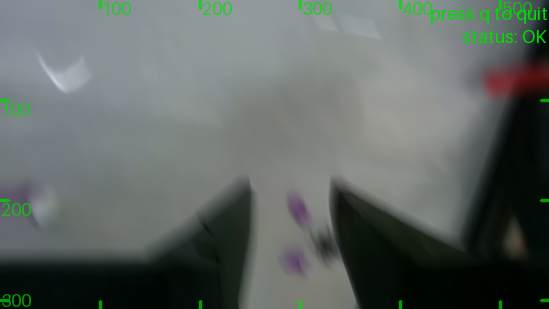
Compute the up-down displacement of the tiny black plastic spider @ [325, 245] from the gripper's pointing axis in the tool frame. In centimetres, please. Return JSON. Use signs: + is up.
{"up_cm": -11.2}
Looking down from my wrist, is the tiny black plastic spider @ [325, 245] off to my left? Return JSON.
{"result": false}
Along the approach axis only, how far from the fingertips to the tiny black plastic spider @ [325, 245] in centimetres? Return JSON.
{"result_cm": 11.3}
